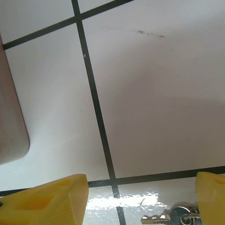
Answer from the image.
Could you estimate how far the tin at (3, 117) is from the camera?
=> 11.2 centimetres or so.
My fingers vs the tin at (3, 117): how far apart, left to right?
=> I'd say 8.4 centimetres to the left.
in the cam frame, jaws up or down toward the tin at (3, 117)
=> Move the hand up.
